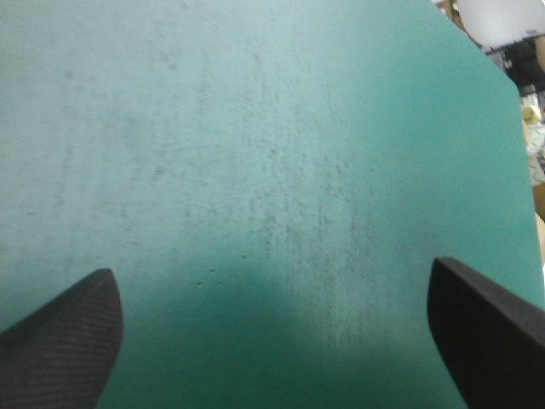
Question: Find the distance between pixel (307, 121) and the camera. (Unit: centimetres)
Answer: ~40.4 centimetres.

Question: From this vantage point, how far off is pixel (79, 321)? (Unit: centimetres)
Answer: ~9.7 centimetres.

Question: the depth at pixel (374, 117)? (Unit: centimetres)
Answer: ~49.5 centimetres.

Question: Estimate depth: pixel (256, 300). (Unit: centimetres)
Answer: ~31.8 centimetres.

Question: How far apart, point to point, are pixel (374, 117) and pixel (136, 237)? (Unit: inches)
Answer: ~13.0 inches.

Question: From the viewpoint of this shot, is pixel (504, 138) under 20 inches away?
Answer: No.

